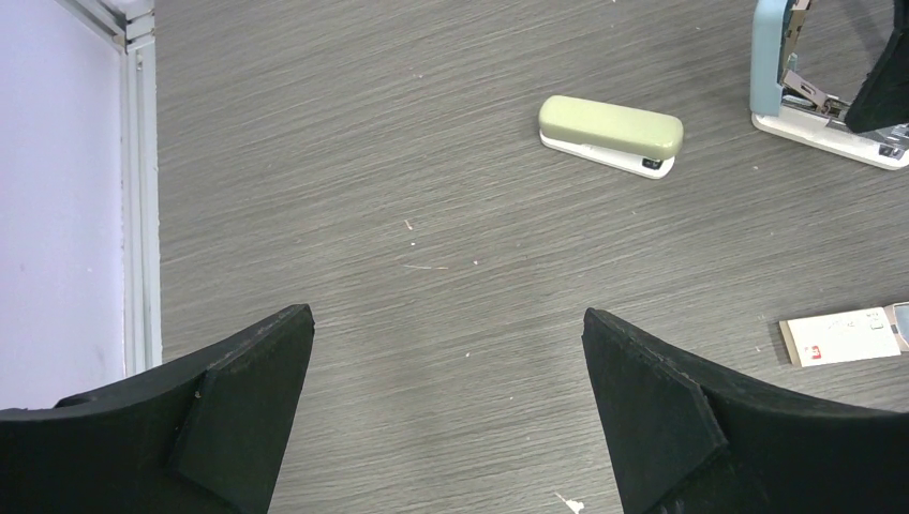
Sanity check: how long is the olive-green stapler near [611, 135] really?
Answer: 102 millimeters
